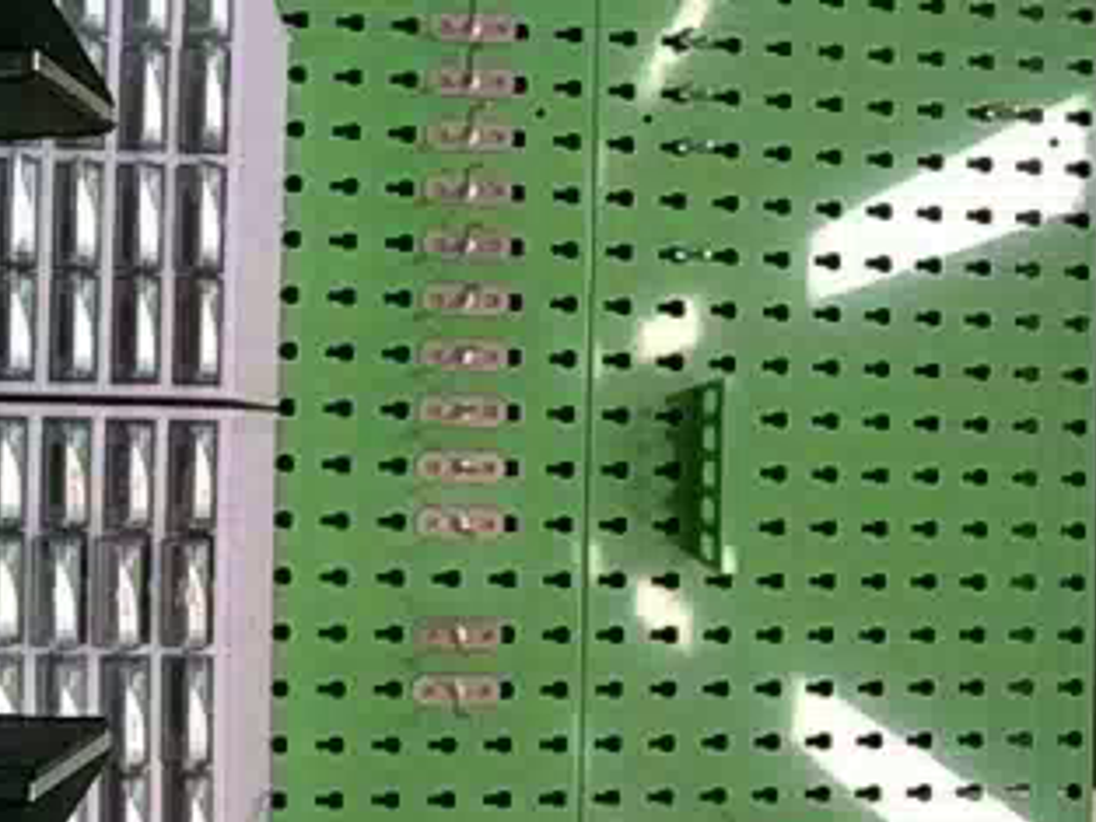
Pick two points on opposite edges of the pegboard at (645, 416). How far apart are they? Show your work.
True span: about 75.5 cm
Edges: (289, 413), (1094, 422)
Span in the image = sqrt((1094 - 289)^2 + (422 - 413)^2) = 805 px
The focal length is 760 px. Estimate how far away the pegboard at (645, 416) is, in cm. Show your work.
Depth = focal length * true span / span in the image = 760 * 75.5 / 805 = 71.3 cm
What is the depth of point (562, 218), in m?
0.685
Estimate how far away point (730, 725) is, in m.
0.688
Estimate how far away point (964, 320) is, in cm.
70.7
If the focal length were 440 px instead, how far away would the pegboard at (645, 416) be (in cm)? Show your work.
Depth = focal length * true span / span in the image = 440 * 75.5 / 805 = 41.3 cm
